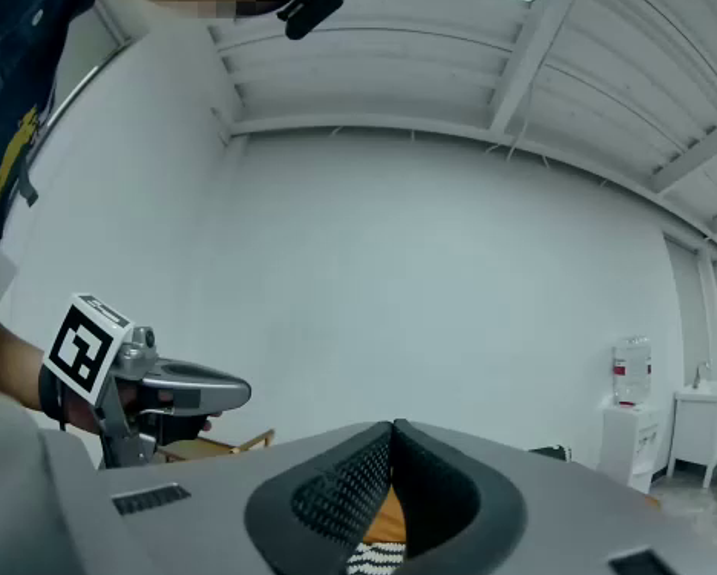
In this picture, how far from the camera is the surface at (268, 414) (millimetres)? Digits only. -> 1154
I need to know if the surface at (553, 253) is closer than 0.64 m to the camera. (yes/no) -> No
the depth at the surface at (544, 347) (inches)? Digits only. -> 44.3
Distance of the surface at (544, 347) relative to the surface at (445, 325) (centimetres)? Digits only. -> 68.1
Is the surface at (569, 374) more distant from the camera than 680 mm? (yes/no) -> Yes
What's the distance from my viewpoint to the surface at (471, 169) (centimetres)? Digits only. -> 156.3
